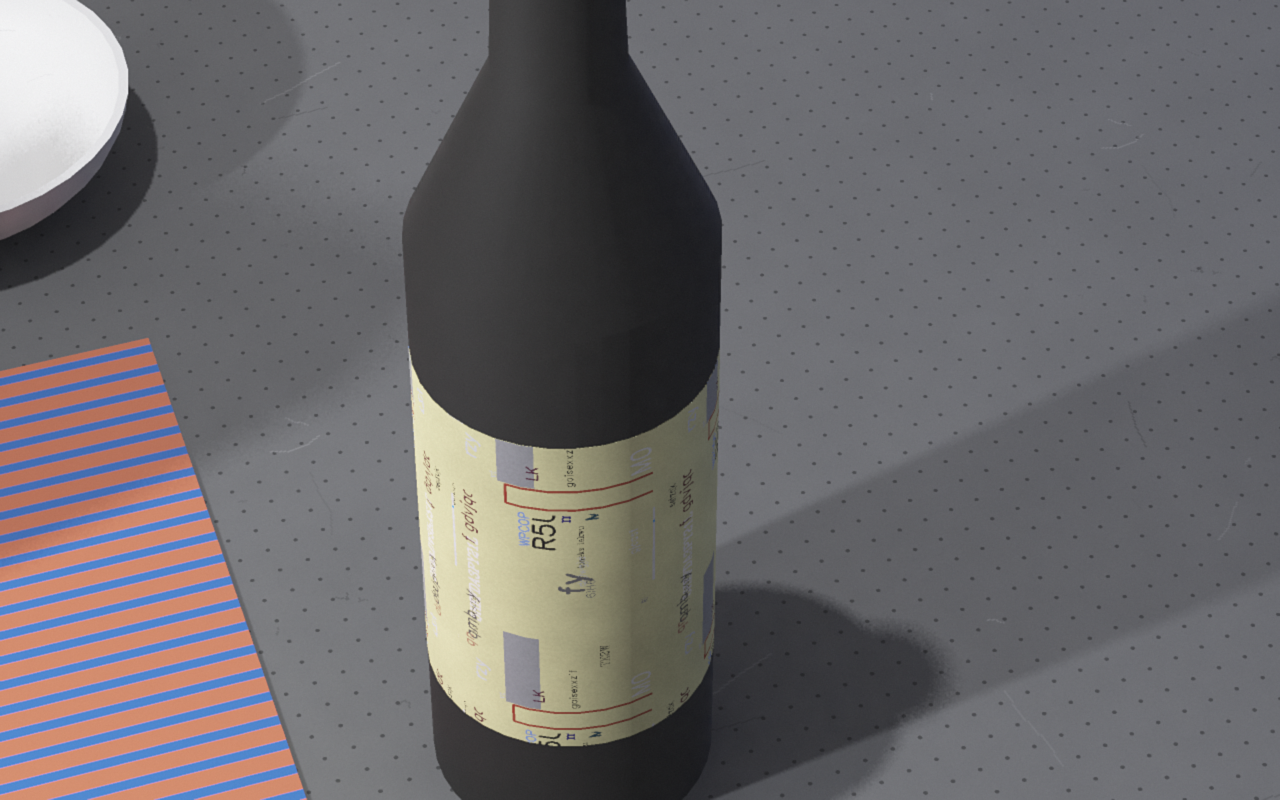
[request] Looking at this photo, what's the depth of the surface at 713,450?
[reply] I'd estimate 90.3 cm.
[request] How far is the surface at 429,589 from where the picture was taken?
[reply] It's about 93.5 cm away.
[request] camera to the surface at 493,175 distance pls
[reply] 82.8 cm.
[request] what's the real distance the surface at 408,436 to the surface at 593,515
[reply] Around 20.4 cm.
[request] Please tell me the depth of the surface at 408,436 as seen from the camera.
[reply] Its depth is about 107.6 cm.
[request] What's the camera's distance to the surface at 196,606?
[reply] About 102.7 cm.
